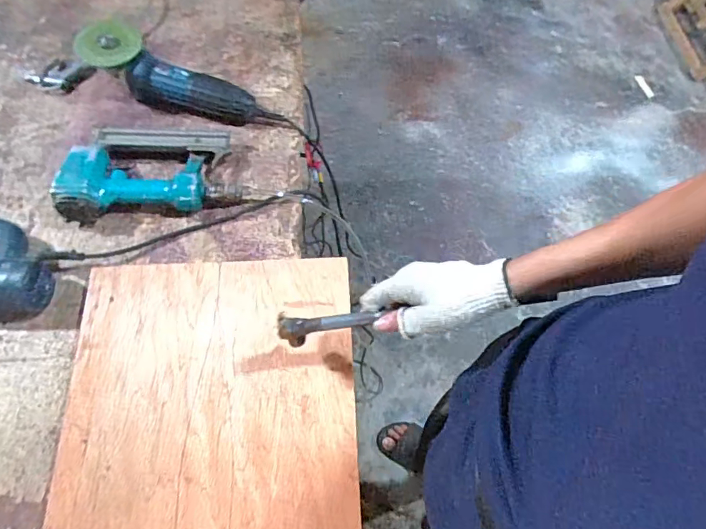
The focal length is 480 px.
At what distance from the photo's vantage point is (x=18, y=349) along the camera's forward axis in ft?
1.97

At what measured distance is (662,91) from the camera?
175.4cm

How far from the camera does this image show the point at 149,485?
517 millimetres

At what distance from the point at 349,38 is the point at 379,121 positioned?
470 millimetres

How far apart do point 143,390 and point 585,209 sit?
1.46 meters

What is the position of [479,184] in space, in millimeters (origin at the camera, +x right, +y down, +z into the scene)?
(425, -271, 1624)

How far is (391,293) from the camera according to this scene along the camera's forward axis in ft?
1.64

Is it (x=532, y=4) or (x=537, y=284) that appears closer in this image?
(x=537, y=284)

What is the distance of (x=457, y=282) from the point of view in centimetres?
47.7

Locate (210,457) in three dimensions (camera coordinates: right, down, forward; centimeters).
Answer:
(-15.8, 21.4, 53.5)

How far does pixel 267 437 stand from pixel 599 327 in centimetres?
36.8

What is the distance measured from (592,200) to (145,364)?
1490 millimetres

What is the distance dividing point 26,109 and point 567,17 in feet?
6.47

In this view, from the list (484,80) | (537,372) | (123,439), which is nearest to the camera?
(537,372)

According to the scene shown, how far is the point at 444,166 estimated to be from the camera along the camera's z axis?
65.07 inches

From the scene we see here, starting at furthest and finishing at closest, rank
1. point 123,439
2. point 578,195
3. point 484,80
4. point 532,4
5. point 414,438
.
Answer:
point 532,4 > point 484,80 > point 578,195 > point 414,438 > point 123,439

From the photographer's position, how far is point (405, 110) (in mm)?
1784

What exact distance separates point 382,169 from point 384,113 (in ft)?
0.92

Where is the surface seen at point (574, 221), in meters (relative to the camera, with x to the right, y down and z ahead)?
(0.711, -0.139, 1.547)

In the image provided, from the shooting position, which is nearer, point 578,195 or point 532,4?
point 578,195

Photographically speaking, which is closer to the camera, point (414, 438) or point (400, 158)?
point (414, 438)

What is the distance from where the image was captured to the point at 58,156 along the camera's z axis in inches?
28.58

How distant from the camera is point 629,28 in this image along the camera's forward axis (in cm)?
190.1
